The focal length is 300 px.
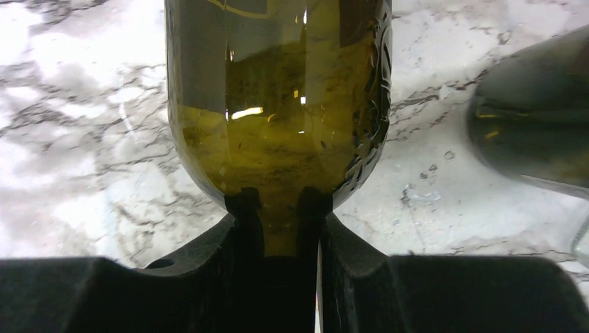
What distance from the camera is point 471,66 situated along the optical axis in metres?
0.17

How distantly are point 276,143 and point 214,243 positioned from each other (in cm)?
3.8

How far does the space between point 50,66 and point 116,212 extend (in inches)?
3.92

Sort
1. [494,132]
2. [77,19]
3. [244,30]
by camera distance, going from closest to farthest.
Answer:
[244,30] → [494,132] → [77,19]

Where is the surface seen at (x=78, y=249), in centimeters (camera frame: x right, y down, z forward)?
(-14.7, 5.5, 20.1)

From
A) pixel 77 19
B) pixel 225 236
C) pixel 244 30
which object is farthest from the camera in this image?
pixel 77 19

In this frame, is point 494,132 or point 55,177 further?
point 55,177

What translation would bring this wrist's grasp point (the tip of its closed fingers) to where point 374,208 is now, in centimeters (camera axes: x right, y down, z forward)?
(5.4, 0.6, 3.7)

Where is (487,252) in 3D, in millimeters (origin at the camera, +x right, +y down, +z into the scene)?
(120, 52, 186)

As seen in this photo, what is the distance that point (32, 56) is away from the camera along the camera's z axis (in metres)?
0.18

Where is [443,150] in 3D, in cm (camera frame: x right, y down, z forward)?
(8.8, -1.1, 17.9)

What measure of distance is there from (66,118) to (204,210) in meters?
0.10

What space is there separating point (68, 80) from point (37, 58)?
0.02 metres

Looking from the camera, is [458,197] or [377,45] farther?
[458,197]

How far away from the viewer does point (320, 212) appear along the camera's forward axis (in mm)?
95

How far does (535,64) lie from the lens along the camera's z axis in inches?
5.29

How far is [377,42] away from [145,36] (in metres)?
0.15

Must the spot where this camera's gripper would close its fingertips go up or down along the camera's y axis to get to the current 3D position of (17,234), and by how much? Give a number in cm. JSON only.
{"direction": "down", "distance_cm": 2.6}

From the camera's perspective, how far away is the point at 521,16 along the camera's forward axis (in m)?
0.17

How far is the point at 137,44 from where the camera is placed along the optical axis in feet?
0.59

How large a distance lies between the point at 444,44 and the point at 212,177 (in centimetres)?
15.7

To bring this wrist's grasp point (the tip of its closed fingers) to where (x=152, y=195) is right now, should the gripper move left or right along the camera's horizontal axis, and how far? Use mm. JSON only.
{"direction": "left", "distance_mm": 87}

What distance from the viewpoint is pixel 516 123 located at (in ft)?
0.46

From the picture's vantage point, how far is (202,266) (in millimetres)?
71

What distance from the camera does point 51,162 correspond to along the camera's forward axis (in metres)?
0.19

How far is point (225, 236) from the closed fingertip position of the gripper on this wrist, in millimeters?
56

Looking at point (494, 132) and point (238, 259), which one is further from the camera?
point (494, 132)
